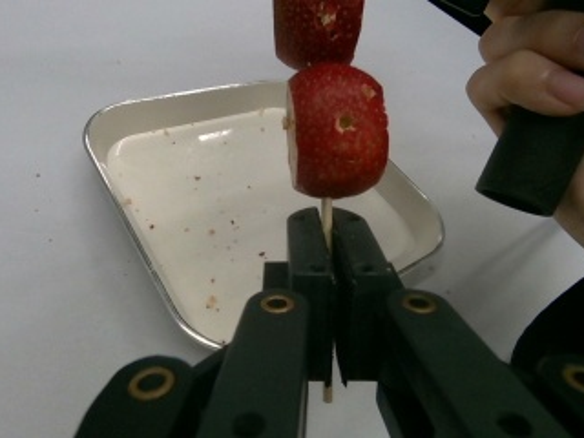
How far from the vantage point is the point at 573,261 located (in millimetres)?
251

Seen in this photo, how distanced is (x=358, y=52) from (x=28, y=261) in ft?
1.042

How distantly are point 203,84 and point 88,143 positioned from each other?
108 millimetres

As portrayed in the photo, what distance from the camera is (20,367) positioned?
0.439 ft

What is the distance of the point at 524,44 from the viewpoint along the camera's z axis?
0.393ft

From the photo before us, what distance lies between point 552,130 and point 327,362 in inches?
3.72

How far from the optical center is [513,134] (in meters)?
0.122

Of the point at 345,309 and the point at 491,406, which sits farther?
the point at 345,309

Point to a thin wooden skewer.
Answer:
(325,218)

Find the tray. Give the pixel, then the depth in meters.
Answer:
(166, 137), 0.221 meters

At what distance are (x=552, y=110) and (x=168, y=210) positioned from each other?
0.156 metres

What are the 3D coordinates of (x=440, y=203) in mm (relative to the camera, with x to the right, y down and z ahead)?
(94, -10, 254)

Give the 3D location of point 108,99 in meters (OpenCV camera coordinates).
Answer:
(-0.110, -0.072, 0.233)

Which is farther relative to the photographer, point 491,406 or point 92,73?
point 92,73

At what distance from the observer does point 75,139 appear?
20.7 centimetres

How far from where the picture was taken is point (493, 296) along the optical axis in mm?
214

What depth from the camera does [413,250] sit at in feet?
0.706

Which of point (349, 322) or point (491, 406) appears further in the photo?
point (349, 322)

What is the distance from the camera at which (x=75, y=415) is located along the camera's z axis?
12.9 cm
